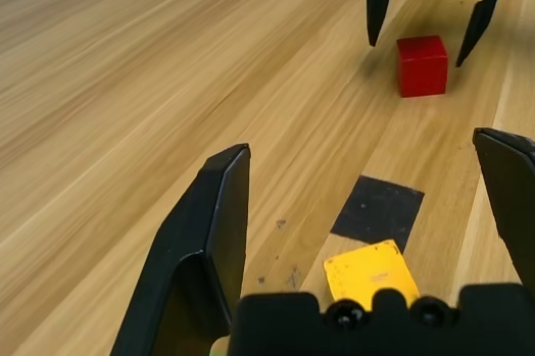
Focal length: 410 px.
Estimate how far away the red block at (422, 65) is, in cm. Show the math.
True span ≈ 5.3 cm
Opposite edges: (422, 37), (424, 95)
Apparent span = √((424 - 422)² + (95 - 37)²) = 58 px
Distance from the camera = focal length × true span / apparent span = 410 × 5.3 / 58 = 37.5 cm
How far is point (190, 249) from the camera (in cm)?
7.6
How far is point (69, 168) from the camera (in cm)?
34.3
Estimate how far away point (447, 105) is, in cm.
34.8
